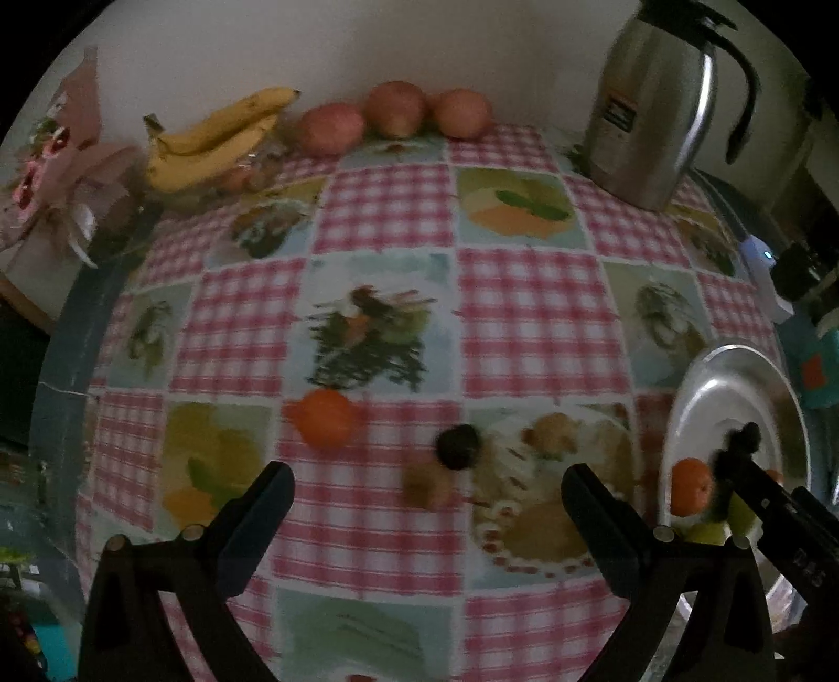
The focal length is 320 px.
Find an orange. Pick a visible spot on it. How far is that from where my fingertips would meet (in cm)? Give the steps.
Where the fingertips would meet: pixel (424, 452), depth ≈ 13.1 cm
Orange: pixel (324, 417), depth ≈ 17.6 cm
Forward = object depth − fingertip depth = 17.6 − 13.1 = 4.5 cm
Right of the fingertips ≈ -5.7 cm
Down from the fingertips ≈ -0.7 cm
Distance = √(forward² + right² + down²) = √(4.5² + (-5.7)² + (-0.7)²) = 7.3 cm
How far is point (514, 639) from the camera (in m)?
0.14
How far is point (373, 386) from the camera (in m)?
0.21
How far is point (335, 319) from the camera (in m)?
0.23
